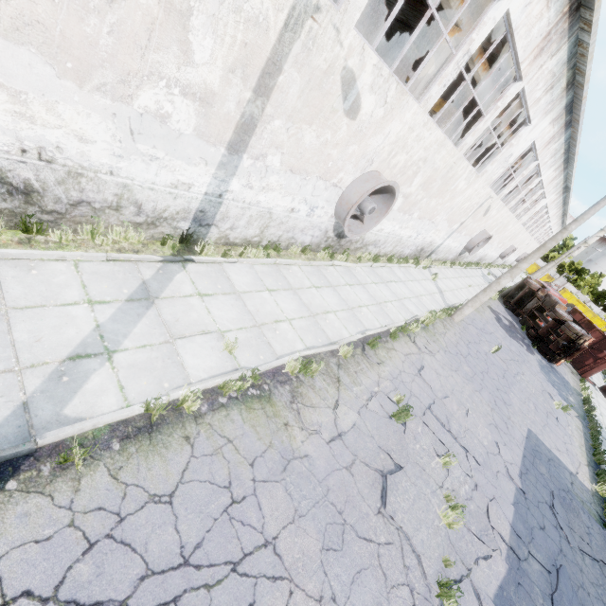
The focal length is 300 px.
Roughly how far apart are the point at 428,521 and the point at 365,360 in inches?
146

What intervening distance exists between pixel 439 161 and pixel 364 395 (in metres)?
9.24

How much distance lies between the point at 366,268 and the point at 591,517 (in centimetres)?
1097

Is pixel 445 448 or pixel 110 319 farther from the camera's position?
pixel 445 448

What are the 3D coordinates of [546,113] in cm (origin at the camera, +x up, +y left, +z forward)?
(829, -1064, 1323)

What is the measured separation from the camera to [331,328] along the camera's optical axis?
27.9ft

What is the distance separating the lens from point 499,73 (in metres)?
17.3

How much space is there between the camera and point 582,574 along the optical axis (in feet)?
24.1

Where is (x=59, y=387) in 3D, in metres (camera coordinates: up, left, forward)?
(-1.10, 3.17, 3.94)

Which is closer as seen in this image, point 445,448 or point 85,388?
point 85,388

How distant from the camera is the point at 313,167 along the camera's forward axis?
787cm

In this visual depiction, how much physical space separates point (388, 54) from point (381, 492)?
3099 centimetres

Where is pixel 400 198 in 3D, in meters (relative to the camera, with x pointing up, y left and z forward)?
(4.07, -3.78, 11.79)

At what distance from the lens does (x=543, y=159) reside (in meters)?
18.0

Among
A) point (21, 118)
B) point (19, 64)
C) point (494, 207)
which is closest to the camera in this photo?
point (19, 64)

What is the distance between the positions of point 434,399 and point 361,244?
6884 millimetres

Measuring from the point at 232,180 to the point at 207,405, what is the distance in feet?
15.7

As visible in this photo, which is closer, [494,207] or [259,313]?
[259,313]

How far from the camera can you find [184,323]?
18.7 feet

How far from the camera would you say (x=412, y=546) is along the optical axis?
525 centimetres

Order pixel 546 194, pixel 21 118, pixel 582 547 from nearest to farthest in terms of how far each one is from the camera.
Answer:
pixel 21 118
pixel 582 547
pixel 546 194

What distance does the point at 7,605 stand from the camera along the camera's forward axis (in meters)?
2.64

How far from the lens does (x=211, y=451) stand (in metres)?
4.46
